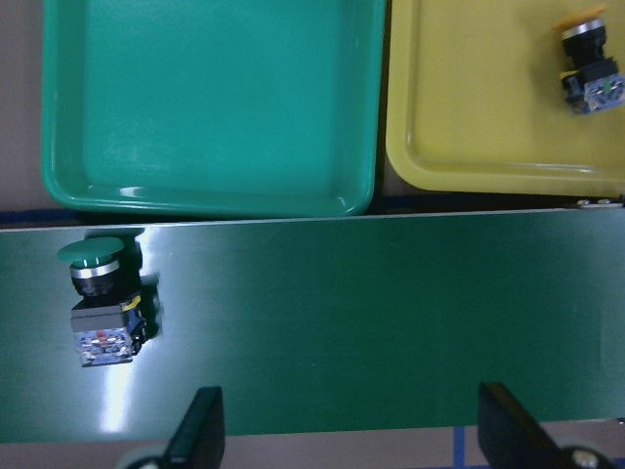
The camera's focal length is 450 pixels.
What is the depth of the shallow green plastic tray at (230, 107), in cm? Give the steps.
Physical size ≈ 24.8 cm
Edge pixels: (43, 108), (377, 108)
Apparent size = 377 - 43 = 334 px
Depth = focal length * physical size / apparent size = 450 * 24.8 / 334 = 33.4 cm
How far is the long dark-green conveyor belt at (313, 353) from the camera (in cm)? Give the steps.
Physical size ≈ 14.6 cm
Edge pixels: (308, 220), (316, 431)
Apparent size = sqrt((316 - 308)^2 + (431 - 220)^2) = 211 px
Depth = focal length * physical size / apparent size = 450 * 14.6 / 211 = 31.1 cm
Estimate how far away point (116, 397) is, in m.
0.313
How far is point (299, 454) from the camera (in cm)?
39.2
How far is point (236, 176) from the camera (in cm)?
36.5
